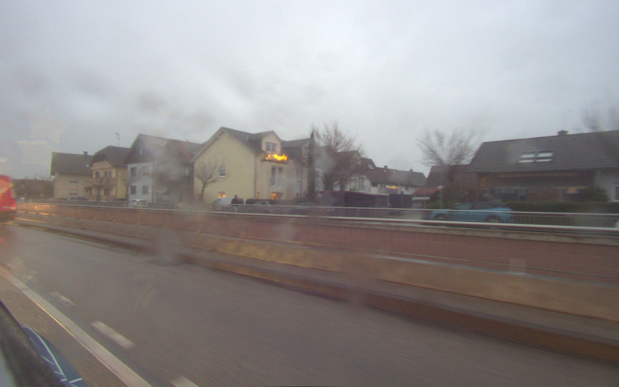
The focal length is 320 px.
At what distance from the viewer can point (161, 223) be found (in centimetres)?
1114

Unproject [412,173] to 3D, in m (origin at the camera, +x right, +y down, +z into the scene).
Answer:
(25.35, -4.24, 75.65)

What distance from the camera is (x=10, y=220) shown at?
49.3 ft

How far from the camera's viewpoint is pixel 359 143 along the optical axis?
32578 millimetres

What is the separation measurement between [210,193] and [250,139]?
7919 mm

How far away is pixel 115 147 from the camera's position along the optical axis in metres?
56.3

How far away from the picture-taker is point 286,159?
37997mm

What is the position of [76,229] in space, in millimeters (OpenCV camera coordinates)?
(-10474, 1654, 14752)

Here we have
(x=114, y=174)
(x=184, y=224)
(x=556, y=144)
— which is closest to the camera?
(x=184, y=224)

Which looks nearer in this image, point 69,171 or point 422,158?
point 422,158

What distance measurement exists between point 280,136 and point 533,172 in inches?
974

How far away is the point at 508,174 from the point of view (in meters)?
29.1

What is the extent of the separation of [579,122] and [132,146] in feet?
167

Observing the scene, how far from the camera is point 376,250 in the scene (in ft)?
48.5

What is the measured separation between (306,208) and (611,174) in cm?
2491

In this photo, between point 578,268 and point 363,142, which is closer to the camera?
point 578,268

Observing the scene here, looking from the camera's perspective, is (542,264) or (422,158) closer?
(542,264)

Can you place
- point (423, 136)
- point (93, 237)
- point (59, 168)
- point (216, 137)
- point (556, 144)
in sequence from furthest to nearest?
point (59, 168) → point (216, 137) → point (556, 144) → point (423, 136) → point (93, 237)

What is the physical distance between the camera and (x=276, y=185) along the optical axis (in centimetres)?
3551

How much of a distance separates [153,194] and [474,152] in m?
42.6

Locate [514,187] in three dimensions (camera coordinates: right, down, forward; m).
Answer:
(19.94, -0.45, 30.59)

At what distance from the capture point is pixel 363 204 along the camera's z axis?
96.5 feet

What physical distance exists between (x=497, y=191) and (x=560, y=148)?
20.1 feet
